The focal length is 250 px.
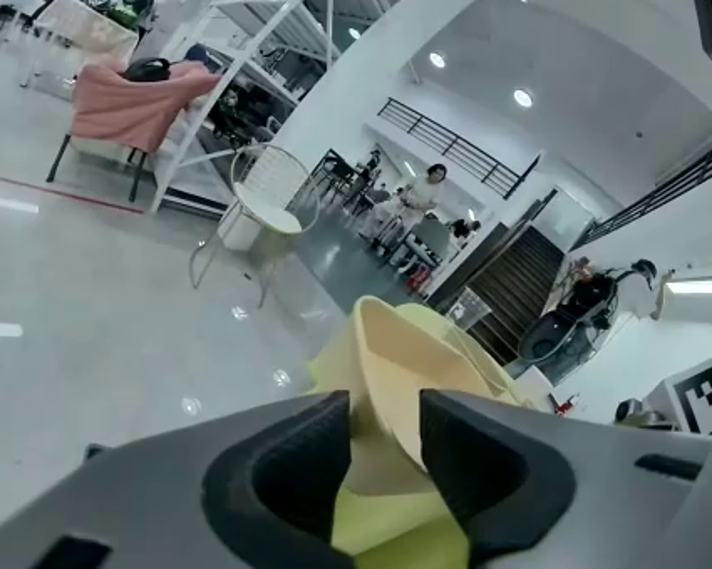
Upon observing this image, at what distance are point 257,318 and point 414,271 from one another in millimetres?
2283

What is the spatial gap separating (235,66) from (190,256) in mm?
1024

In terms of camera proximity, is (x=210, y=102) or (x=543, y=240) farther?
(x=543, y=240)

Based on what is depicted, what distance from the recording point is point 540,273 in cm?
409.1

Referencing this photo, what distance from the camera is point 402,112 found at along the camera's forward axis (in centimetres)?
675.0

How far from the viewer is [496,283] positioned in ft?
11.527

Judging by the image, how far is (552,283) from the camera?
3.988 meters

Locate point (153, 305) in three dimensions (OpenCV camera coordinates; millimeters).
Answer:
(-819, 91, 899)

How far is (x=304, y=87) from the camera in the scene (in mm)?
5666

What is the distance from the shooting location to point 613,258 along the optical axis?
2847 millimetres

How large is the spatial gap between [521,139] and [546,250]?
328.6cm

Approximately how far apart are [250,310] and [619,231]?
182.49 inches

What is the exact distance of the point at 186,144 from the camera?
1.144 metres

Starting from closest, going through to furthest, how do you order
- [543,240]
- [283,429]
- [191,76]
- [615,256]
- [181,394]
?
[283,429] < [181,394] < [191,76] < [615,256] < [543,240]

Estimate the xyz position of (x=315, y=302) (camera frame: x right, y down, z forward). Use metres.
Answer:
(-0.223, 0.098, 1.407)

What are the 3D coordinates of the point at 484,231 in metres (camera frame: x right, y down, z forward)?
(1.441, -0.590, 2.579)

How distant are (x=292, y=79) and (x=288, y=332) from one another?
22.888 feet

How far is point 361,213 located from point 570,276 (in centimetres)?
406.7

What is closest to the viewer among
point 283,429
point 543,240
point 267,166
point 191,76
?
point 283,429

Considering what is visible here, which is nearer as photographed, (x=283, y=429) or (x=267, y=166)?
(x=283, y=429)

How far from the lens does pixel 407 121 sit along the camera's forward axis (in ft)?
22.001

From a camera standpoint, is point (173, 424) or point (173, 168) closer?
point (173, 424)

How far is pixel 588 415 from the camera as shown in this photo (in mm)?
2284
